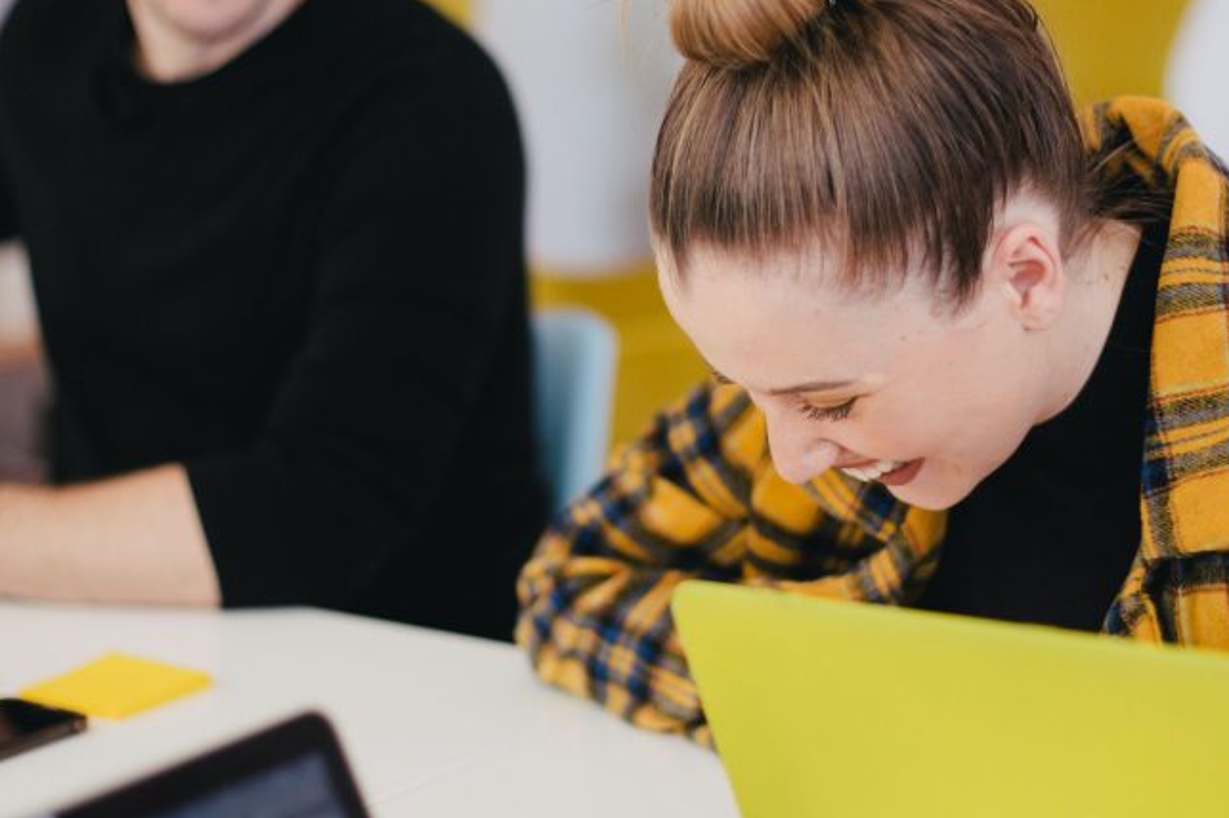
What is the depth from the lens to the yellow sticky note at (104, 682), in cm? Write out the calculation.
Edges: (20, 695), (211, 682)
Physical size across the line of sight ~ 12.1 cm
Size in the image = sqrt((211 - 20)**2 + (695 - 682)**2) = 191 px
Focal length ~ 2280 px
Depth = focal length * physical size / size in the image = 2280 * 12.1 / 191 = 144.4 cm
